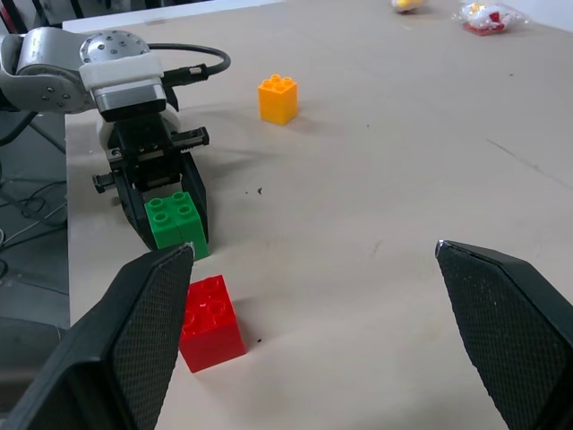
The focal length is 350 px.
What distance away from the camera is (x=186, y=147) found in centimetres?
27.5

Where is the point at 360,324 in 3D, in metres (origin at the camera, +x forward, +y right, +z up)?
(0.204, 0.045, -0.064)

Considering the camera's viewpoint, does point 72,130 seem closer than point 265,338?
No

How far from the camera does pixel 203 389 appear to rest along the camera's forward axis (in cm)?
18.1

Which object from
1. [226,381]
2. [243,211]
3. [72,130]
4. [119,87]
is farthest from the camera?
[72,130]

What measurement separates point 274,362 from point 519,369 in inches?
5.58

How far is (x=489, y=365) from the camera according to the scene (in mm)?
77

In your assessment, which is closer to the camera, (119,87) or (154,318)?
(154,318)

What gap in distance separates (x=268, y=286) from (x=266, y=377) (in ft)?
0.189

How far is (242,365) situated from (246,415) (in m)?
0.025

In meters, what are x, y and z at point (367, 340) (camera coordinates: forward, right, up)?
(0.196, 0.047, -0.070)

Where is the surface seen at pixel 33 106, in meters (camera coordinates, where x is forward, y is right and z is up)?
(0.277, -0.197, 0.085)

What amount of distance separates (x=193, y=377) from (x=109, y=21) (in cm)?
77.4

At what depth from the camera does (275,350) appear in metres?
0.195

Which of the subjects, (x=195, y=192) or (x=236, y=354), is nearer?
(x=236, y=354)

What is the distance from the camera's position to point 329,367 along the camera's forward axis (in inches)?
7.33

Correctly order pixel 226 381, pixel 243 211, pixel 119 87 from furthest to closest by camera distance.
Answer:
pixel 243 211
pixel 119 87
pixel 226 381

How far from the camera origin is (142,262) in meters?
0.077

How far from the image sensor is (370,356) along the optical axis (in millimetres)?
189

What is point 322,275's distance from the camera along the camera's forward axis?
0.758 ft

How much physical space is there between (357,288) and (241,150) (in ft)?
0.605

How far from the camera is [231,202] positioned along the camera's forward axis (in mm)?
288

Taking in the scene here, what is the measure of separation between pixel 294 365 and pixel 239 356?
30mm
